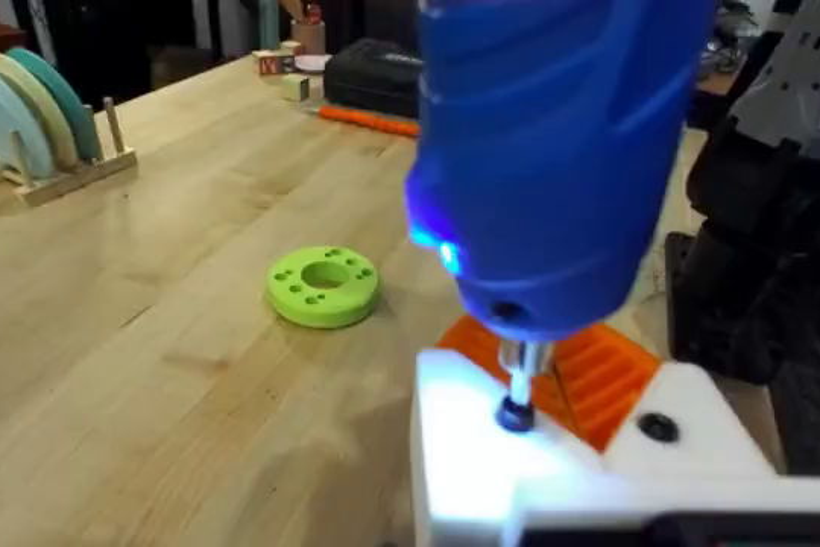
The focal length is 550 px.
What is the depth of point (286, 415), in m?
0.350
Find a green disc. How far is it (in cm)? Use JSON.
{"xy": [325, 280], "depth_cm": 45.6}
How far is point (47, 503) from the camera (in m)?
0.289
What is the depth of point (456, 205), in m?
0.113
